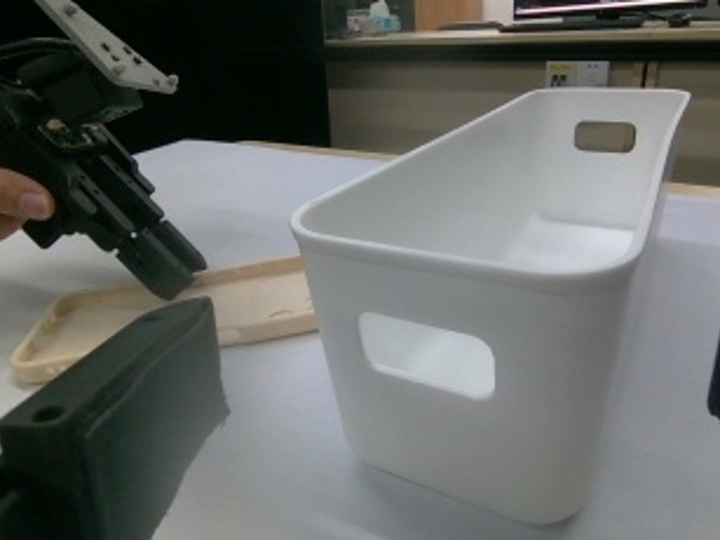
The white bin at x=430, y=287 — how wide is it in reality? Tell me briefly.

The white bin at x=430, y=287 measures 3.5 inches across.

